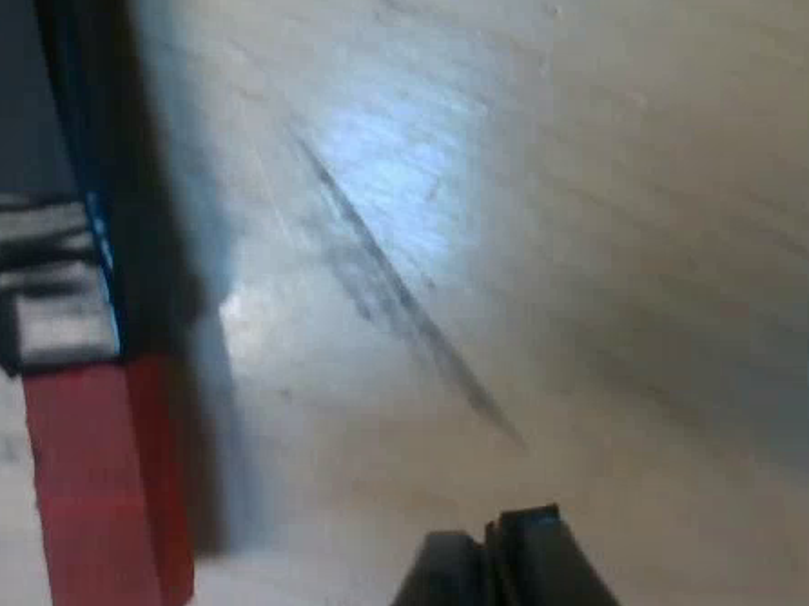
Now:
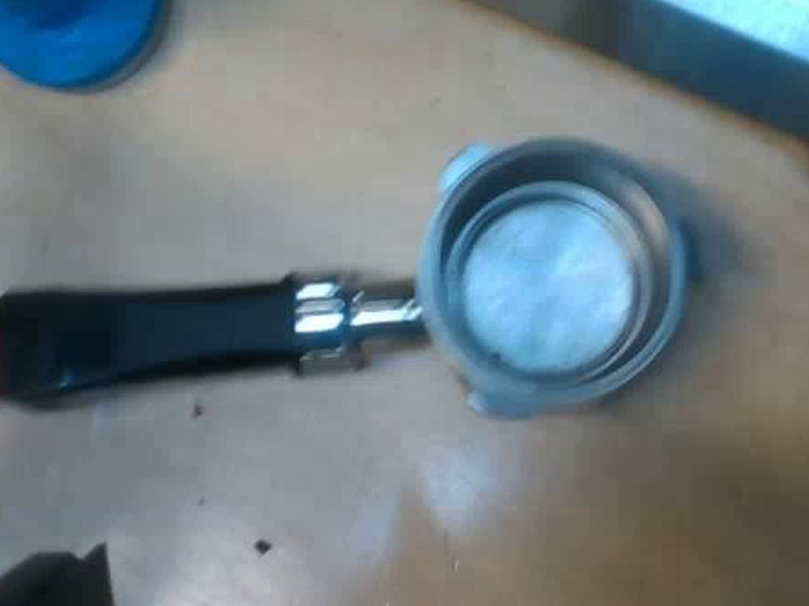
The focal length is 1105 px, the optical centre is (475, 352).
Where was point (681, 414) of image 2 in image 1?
out of view
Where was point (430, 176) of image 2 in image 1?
out of view
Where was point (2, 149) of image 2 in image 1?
out of view
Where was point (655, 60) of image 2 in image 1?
out of view
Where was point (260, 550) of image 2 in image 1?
out of view
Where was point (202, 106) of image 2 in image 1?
out of view
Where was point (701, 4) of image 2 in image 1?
out of view
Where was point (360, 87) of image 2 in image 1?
out of view
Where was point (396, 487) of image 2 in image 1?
out of view
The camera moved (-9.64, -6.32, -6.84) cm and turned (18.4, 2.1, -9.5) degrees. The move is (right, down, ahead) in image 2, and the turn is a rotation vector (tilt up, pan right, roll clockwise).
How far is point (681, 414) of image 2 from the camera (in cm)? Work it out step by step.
Same point in image 1: out of view, so can't triangulate
Depth ≈ 27.9 cm
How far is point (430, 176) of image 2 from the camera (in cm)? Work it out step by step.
Same point in image 1: out of view, so can't triangulate
Depth ≈ 28.9 cm
